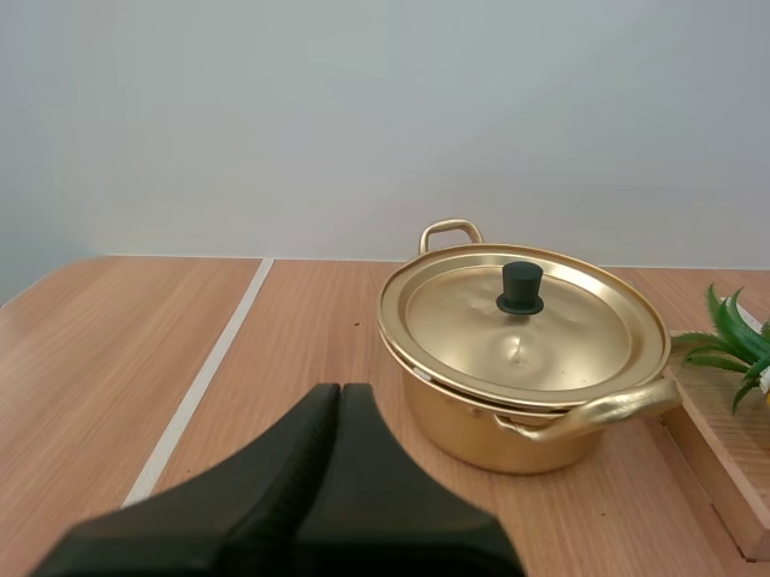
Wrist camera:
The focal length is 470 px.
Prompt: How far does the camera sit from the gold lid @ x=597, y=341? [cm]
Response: 26.2 cm

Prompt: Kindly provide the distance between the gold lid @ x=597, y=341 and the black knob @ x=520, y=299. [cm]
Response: 4.8 cm

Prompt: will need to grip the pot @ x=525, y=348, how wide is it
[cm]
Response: 15.7 cm

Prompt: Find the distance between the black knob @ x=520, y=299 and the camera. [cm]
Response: 27.5 cm

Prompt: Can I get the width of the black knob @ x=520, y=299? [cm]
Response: 2.0 cm

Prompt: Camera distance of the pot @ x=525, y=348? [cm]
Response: 25.5 cm

